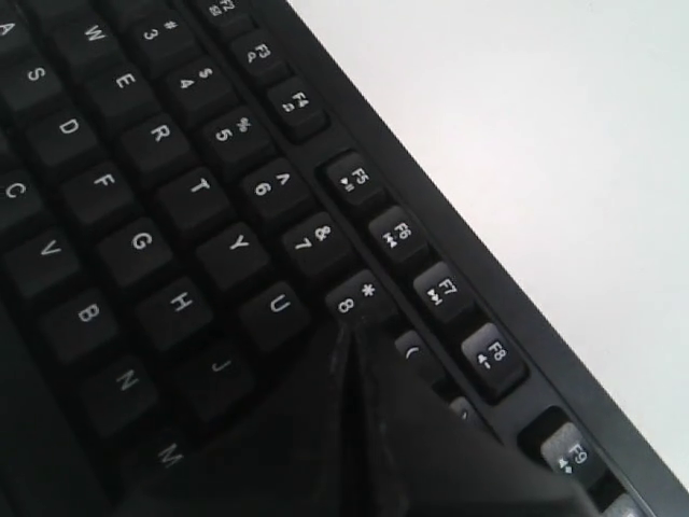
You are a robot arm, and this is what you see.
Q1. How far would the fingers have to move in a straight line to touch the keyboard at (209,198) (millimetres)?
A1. 59 millimetres

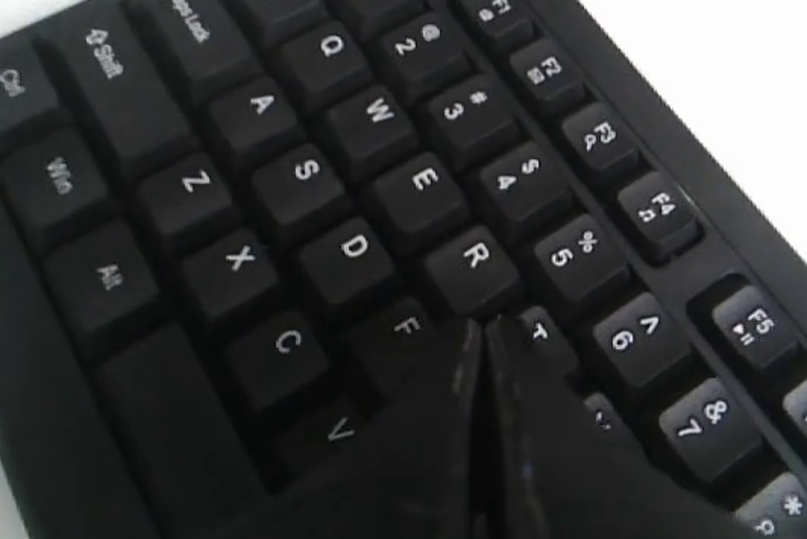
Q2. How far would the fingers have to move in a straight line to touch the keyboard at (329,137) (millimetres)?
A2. 64 millimetres

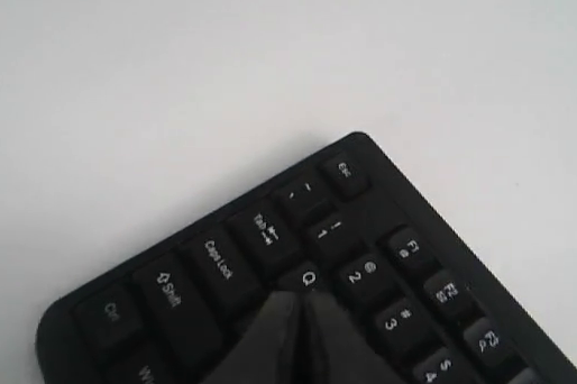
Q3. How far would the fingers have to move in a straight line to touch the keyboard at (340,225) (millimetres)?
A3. 81 millimetres

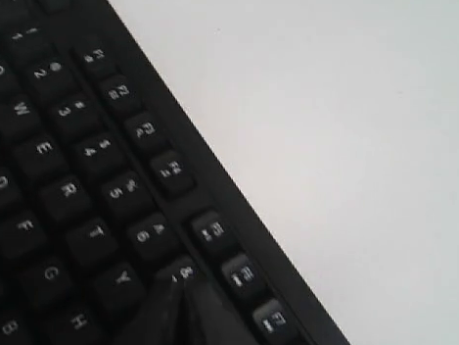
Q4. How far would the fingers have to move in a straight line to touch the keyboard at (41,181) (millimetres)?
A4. 80 millimetres

